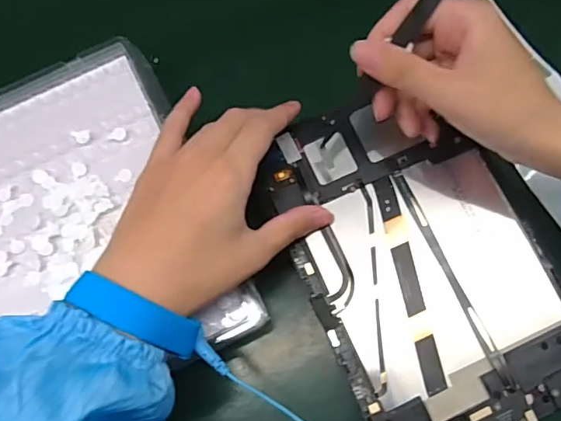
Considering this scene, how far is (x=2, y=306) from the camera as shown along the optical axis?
0.33m

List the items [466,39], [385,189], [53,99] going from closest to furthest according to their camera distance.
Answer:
[466,39] → [385,189] → [53,99]

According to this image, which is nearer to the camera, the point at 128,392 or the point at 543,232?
the point at 128,392

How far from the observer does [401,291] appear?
11.76 inches

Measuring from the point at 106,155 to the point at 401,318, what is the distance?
8.63 inches

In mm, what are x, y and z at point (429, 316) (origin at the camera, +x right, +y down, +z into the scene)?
(93, 67, 292)

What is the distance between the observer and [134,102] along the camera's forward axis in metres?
0.35

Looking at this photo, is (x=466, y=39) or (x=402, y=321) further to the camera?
(x=402, y=321)

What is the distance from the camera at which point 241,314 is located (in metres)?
0.31

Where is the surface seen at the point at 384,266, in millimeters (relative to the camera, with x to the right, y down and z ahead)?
(67, 36, 306)

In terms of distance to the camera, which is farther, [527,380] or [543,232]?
[543,232]

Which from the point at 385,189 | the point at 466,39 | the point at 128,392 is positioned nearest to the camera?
the point at 128,392

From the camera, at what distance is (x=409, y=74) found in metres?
0.27

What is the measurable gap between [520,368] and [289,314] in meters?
0.15

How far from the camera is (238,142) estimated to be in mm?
288

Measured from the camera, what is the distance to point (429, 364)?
0.28 metres

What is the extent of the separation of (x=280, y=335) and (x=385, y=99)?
0.552 feet

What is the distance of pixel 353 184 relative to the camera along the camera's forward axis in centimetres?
32.5

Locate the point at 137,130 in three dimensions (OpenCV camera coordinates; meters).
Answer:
(-0.091, -0.051, 0.347)

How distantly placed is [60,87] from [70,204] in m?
0.08

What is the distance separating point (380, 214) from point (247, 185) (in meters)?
0.09

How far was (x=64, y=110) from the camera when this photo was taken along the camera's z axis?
36.2cm
